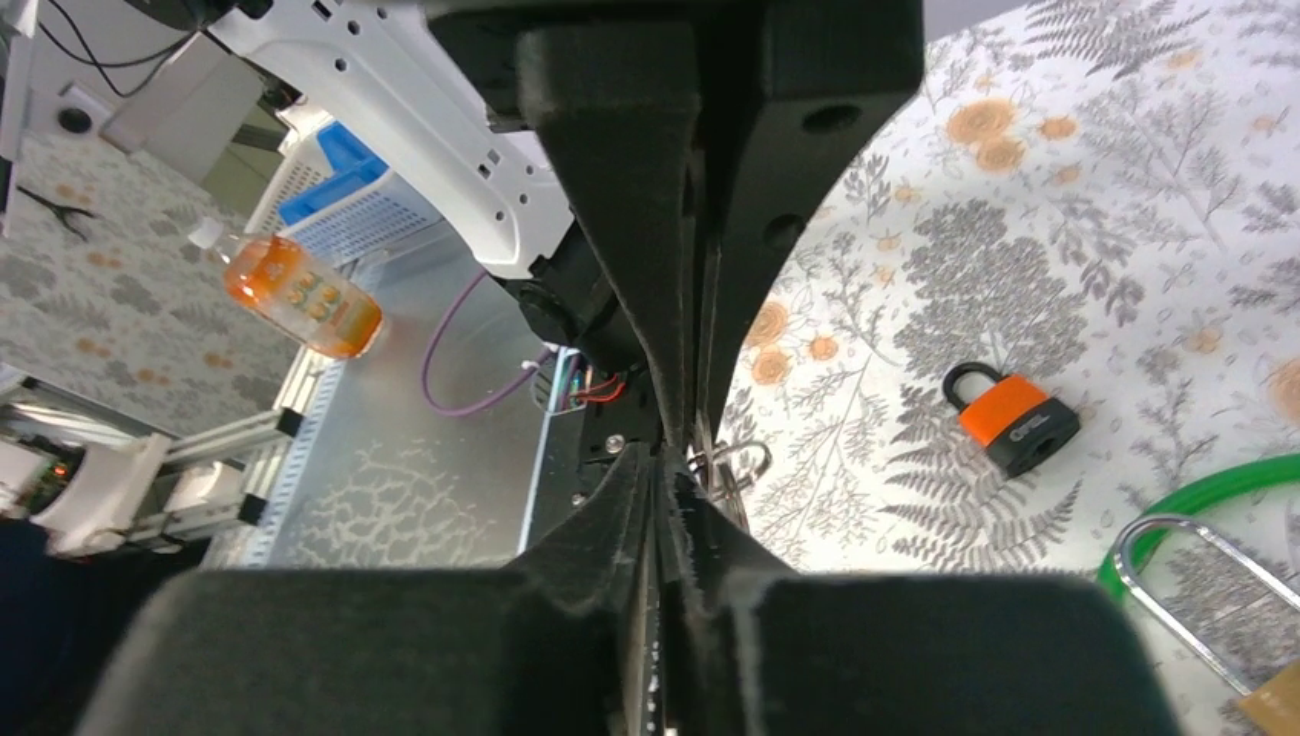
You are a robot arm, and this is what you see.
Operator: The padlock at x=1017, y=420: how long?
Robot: 7.2 cm
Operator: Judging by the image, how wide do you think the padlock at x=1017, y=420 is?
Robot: 4.2 cm
